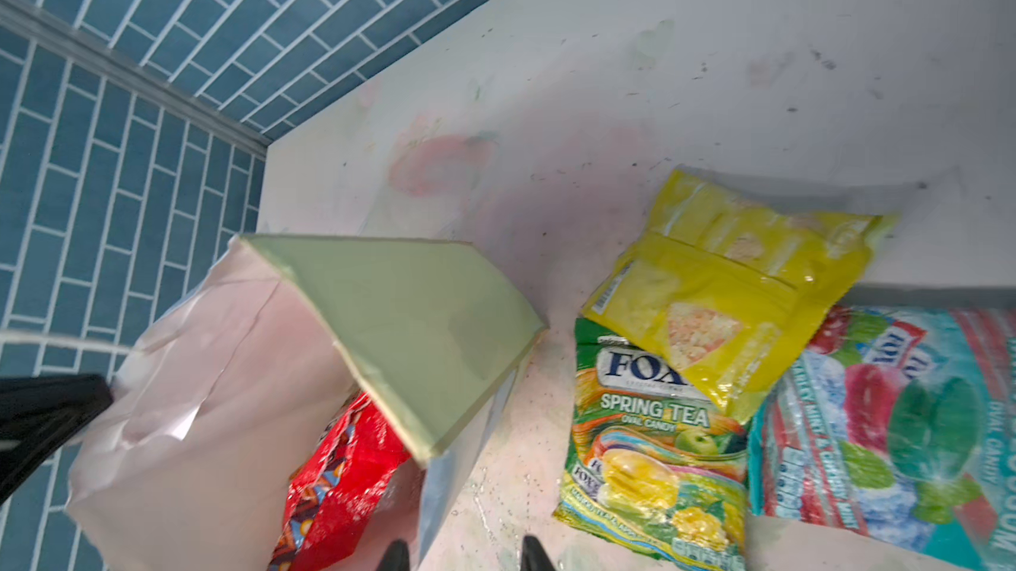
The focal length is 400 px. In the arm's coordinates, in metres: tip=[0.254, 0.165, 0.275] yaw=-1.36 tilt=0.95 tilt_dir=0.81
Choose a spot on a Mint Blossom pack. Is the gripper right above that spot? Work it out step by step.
Mint Blossom pack: pixel (894, 437)
Where the gripper would land: (664, 484)
Gap right in the picture ≈ 0.114 m
Gap up in the picture ≈ 0.028 m
Picture right, in the arm's axes = (cos(yaw), sin(yaw)) = (cos(-1.36), sin(-1.36)) = (0.209, -0.978)
Picture up, in the arm's axes = (-sin(yaw), cos(yaw)) = (0.978, 0.209)
Move = gap right × picture right + gap up × picture up = 0.114 × (0.209, -0.978) + 0.028 × (0.978, 0.209) = (0.051, -0.106) m
New position = tip + move = (0.254, 0.165) + (0.051, -0.106) = (0.305, 0.059) m
Distance to move = √(0.051² + (-0.106)²) = 0.118 m
Lined up (within 0.02 m)? 0.118 ≥ 0.02, so no
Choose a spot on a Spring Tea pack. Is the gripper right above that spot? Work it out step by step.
Spring Tea pack: pixel (661, 449)
Where the gripper would land: (664, 484)
Gap right in the picture ≈ 0.000 m
Gap up in the picture ≈ 0.021 m
Picture right, in the arm's axes = (cos(yaw), sin(yaw)) = (cos(-1.36), sin(-1.36)) = (0.209, -0.978)
Picture up, in the arm's axes = (-sin(yaw), cos(yaw)) = (0.978, 0.209)
Move = gap right × picture right + gap up × picture up = 0.000 × (0.209, -0.978) + 0.021 × (0.978, 0.209) = (0.021, 0.004) m
New position = tip + move = (0.254, 0.165) + (0.021, 0.004) = (0.275, 0.169) m
Distance to move = √(0.021² + 0.004²) = 0.021 m
Lined up (within 0.02 m)? 0.021 ≥ 0.02, so no
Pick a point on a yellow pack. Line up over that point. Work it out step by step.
Yellow pack: pixel (728, 277)
Where the gripper would land: (664, 484)
Gap right in the picture ≈ 0.056 m
Gap up in the picture ≈ 0.121 m
Picture right, in the arm's axes = (cos(yaw), sin(yaw)) = (cos(-1.36), sin(-1.36)) = (0.209, -0.978)
Picture up, in the arm's axes = (-sin(yaw), cos(yaw)) = (0.978, 0.209)
Move = gap right × picture right + gap up × picture up = 0.056 × (0.209, -0.978) + 0.121 × (0.978, 0.209) = (0.130, -0.029) m
New position = tip + move = (0.254, 0.165) + (0.130, -0.029) = (0.384, 0.136) m
Distance to move = √(0.130² + (-0.029)²) = 0.133 m
Lined up already (within 0.02 m)? 0.133 ≥ 0.02, so no
